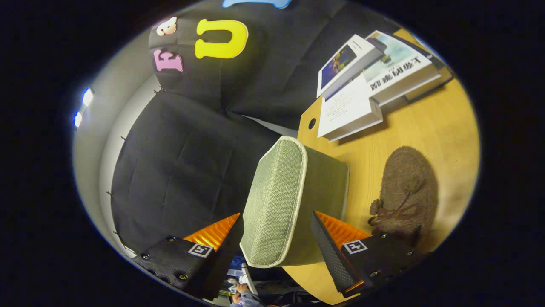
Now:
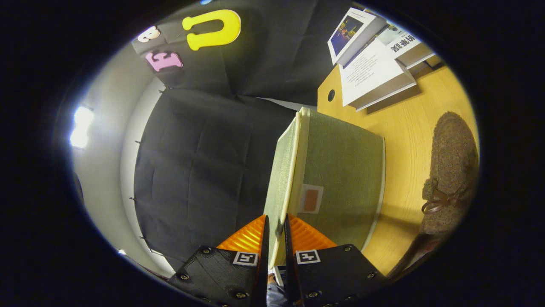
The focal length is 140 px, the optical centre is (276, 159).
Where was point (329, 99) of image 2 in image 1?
[309, 127]
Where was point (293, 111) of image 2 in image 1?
[275, 133]
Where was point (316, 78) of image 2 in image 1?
[301, 105]
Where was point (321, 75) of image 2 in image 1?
[306, 102]
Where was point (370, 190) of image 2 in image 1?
[331, 208]
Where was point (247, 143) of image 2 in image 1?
[227, 158]
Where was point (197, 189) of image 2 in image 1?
[173, 196]
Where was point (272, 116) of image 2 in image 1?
[255, 136]
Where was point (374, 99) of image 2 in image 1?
[345, 132]
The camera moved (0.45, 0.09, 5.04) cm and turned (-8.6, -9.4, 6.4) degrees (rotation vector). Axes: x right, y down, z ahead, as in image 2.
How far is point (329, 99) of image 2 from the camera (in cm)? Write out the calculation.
Match in image 1: (309, 127)
Lens distortion: too large to triangulate
Estimated depth ≈ 49.5 cm
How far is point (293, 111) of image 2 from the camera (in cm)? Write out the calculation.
Match in image 1: (275, 133)
Lens distortion: too large to triangulate
Estimated depth ≈ 100.4 cm
